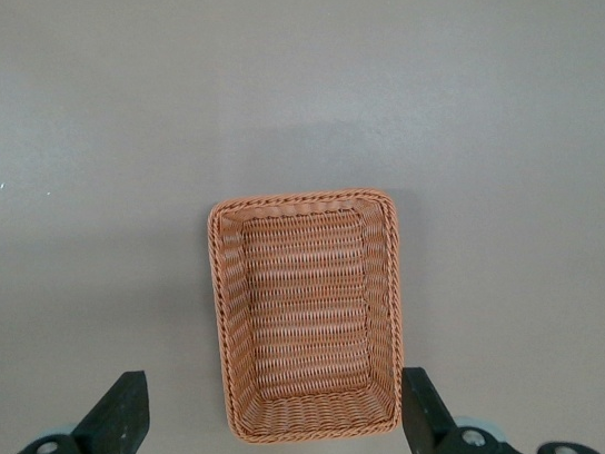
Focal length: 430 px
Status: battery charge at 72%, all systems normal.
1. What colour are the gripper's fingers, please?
The gripper's fingers are black.
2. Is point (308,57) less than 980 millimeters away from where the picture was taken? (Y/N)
Y
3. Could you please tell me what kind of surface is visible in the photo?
A smooth, plain grey surface
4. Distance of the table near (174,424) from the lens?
roughly 649 millimeters
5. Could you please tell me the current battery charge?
The battery charge is at 72%.
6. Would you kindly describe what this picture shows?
An empty, rectangular woven basket in a light brown colour sits on a plain grey surface, with two dark gripper fingers at the bottom edge of the view.
